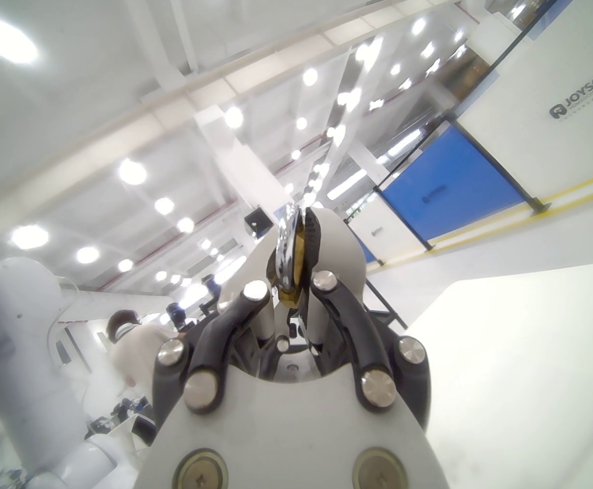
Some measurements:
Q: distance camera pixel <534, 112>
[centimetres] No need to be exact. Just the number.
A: 141
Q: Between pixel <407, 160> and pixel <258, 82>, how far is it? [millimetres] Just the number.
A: 1854
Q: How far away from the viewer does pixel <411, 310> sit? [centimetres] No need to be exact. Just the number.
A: 225
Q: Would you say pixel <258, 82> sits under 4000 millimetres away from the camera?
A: yep
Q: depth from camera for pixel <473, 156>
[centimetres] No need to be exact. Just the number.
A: 193
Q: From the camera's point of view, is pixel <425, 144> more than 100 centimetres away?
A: yep
